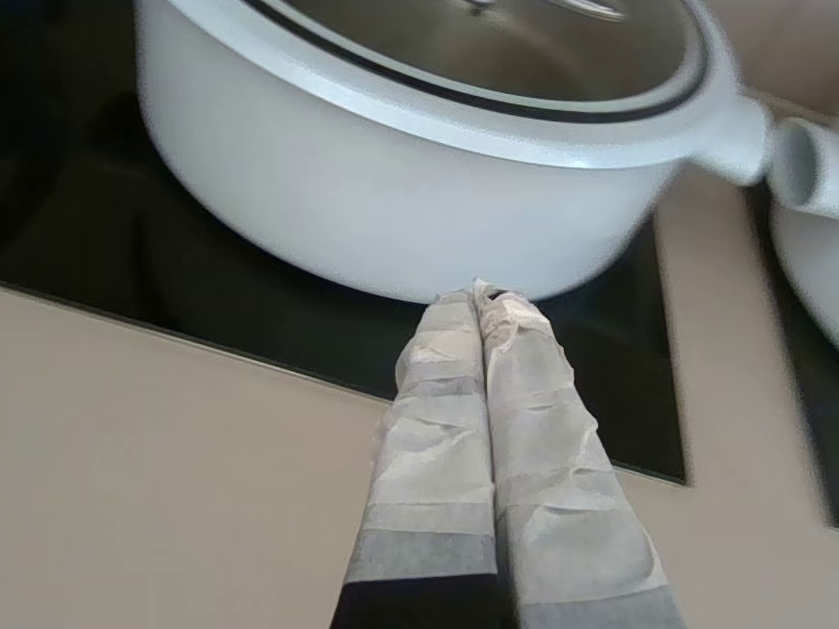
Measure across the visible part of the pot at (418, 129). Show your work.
Physical span ≈ 34.7 cm
Endpoints: (149, 129), (767, 129)
Apparent span = 767 − 149 = 618 px
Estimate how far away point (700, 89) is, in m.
0.34
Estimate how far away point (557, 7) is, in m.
0.46
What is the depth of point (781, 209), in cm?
47.4
